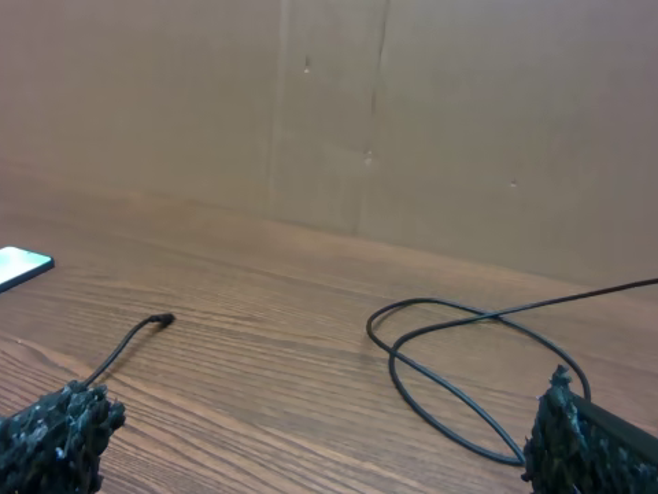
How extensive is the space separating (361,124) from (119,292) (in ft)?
1.212

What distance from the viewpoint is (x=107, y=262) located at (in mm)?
526

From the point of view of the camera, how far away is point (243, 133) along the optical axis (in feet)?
2.191

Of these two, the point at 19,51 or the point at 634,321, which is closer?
the point at 634,321

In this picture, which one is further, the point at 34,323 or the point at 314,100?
the point at 314,100

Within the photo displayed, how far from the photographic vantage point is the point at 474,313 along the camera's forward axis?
493mm

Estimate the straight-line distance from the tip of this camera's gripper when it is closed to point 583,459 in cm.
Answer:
4.9

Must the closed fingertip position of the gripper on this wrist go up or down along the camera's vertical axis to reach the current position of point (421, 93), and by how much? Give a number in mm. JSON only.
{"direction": "up", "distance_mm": 230}

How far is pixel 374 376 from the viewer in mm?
387

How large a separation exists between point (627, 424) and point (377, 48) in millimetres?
568

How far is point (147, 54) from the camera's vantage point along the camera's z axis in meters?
0.673

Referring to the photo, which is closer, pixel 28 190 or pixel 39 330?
pixel 39 330

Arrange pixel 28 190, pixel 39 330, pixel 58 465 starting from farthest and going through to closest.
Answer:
pixel 28 190, pixel 39 330, pixel 58 465

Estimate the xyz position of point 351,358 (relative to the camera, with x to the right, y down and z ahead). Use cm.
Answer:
(2.0, 10.1, 40.5)

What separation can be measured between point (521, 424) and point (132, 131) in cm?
69.5

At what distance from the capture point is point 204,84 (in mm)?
659

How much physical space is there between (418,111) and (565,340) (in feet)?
1.059

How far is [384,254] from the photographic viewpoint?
61.1 centimetres

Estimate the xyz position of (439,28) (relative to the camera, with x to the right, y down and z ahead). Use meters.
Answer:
(0.134, -0.265, 0.536)

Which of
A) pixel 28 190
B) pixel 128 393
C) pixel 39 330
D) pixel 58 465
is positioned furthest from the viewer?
pixel 28 190

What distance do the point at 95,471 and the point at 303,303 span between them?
392 millimetres

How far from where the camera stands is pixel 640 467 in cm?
6.5

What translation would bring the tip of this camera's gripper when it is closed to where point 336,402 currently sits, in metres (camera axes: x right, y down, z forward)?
(0.007, 0.089, 0.259)

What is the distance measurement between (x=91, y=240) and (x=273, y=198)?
0.261 metres

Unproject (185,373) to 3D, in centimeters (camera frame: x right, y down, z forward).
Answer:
(-11.9, 10.5, 36.8)

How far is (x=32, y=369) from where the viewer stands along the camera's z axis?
35.6cm

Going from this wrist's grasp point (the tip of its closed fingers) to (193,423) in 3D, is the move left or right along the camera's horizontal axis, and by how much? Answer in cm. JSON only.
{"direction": "left", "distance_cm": 9.7}
